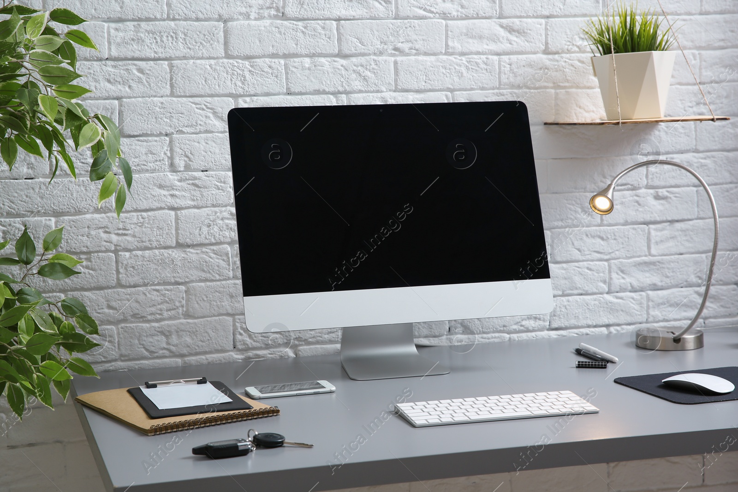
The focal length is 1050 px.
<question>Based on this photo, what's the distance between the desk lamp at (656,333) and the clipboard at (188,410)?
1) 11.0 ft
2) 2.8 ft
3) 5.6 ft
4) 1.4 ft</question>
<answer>2</answer>
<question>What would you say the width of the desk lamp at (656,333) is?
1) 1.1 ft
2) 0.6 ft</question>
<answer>2</answer>
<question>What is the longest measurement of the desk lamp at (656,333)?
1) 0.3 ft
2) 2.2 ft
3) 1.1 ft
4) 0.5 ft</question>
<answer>3</answer>
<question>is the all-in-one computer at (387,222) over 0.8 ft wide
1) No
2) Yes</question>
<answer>2</answer>
